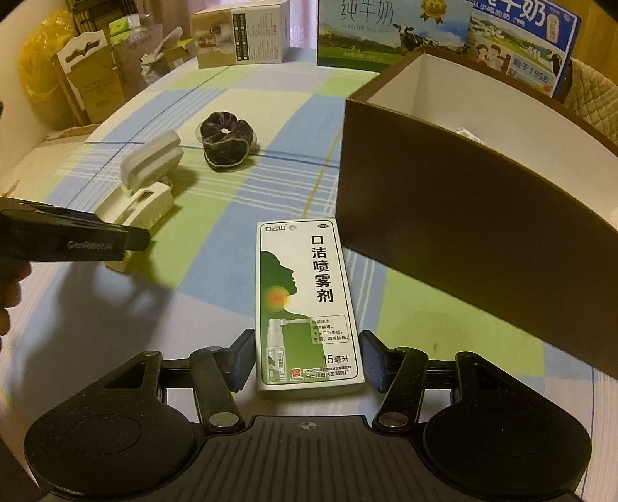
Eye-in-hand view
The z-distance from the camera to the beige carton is 0.414 m.
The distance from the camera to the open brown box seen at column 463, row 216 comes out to 0.144 m.
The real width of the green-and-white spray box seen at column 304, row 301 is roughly 0.049 m.
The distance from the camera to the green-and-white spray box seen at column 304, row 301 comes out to 0.146 m.
